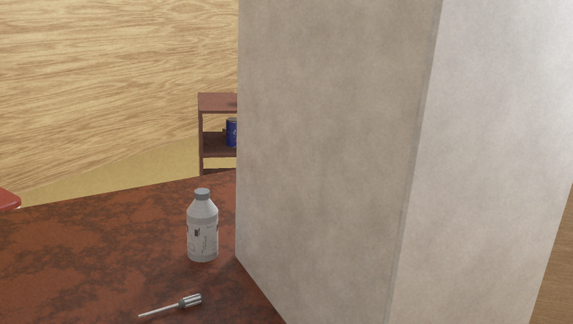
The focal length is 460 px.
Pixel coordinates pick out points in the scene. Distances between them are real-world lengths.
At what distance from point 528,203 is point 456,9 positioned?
302 millimetres

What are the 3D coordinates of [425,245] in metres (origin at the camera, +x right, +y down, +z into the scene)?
(0.155, 0.093, 0.515)

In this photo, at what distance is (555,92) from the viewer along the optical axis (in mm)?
532

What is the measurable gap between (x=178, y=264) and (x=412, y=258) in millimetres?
543

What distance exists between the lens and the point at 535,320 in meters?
1.74

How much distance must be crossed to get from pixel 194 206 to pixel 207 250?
3.72 inches

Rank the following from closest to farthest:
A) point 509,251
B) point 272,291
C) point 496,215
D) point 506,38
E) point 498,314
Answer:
point 506,38 → point 496,215 → point 509,251 → point 498,314 → point 272,291

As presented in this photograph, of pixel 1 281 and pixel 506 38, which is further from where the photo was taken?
pixel 1 281

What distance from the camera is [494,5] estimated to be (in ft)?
1.43

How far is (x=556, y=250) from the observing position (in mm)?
1629

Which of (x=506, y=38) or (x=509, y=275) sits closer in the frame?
(x=506, y=38)

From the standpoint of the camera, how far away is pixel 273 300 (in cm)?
80.8

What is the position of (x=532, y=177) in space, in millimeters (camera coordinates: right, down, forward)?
(304, 19, 572)

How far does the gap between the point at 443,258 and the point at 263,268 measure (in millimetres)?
376

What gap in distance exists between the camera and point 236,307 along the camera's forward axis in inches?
31.72

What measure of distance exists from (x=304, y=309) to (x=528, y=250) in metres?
0.33

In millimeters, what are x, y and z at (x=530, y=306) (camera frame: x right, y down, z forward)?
(368, 217, 696)

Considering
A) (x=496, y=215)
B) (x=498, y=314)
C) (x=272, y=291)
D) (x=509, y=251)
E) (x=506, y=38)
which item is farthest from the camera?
(x=272, y=291)

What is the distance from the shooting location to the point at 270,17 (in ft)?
2.23

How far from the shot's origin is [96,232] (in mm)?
1009

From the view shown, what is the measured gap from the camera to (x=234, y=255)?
955 millimetres

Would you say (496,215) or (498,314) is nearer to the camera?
(496,215)

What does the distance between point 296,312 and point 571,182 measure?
0.44 m
